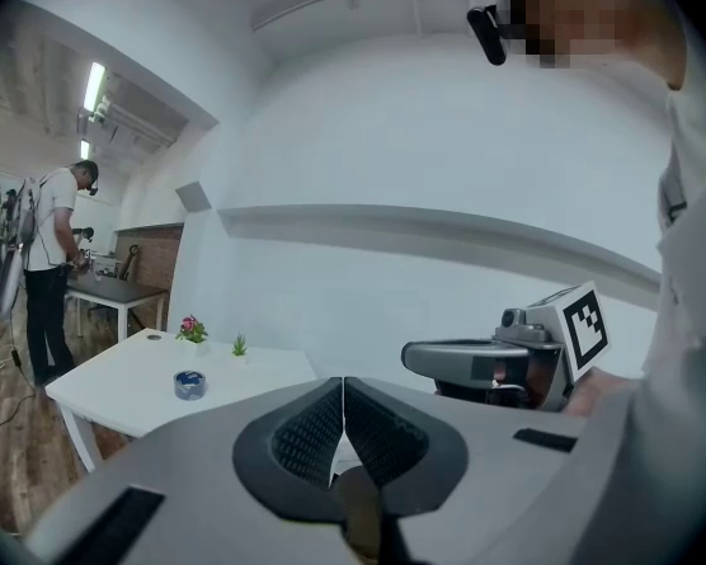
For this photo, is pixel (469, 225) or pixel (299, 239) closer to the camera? pixel (469, 225)
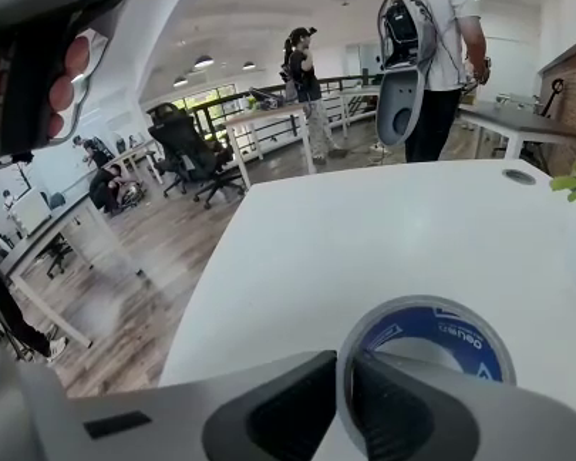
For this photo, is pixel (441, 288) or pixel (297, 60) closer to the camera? pixel (441, 288)
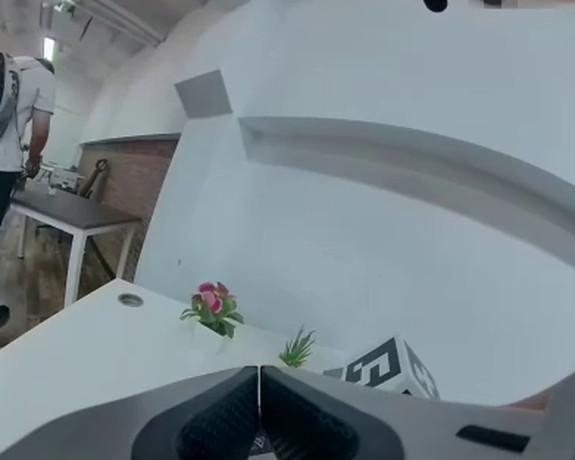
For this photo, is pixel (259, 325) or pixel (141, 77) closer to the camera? pixel (259, 325)
